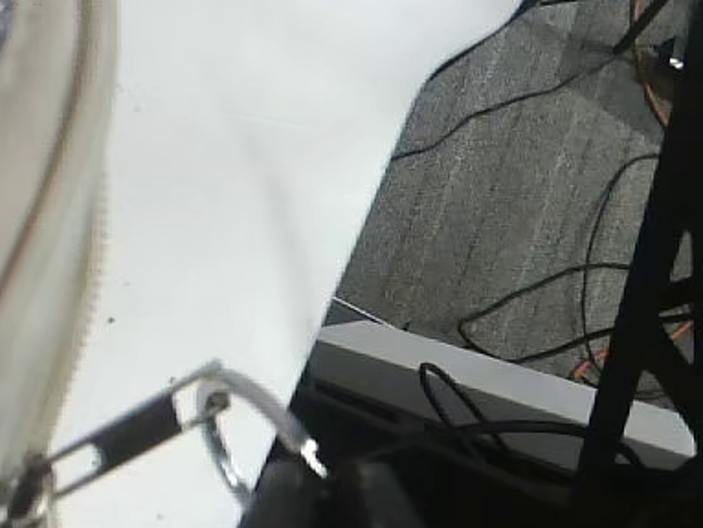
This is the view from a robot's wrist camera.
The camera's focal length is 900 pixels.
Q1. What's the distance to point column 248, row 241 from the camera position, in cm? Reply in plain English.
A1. Along the camera's viewing axis, point column 248, row 241 is 26.5 cm out.

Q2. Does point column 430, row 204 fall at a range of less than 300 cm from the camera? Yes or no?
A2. Yes

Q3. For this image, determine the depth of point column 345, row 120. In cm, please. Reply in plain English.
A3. The camera sees point column 345, row 120 at a depth of 28.5 cm.

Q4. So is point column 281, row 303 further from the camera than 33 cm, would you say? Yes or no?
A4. No

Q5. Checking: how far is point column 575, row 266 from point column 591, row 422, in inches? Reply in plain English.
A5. Point column 575, row 266 and point column 591, row 422 sit about 29.9 in from each other.

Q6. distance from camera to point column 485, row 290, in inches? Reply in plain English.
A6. Seen from the camera, point column 485, row 290 lies at a depth of 43.9 in.

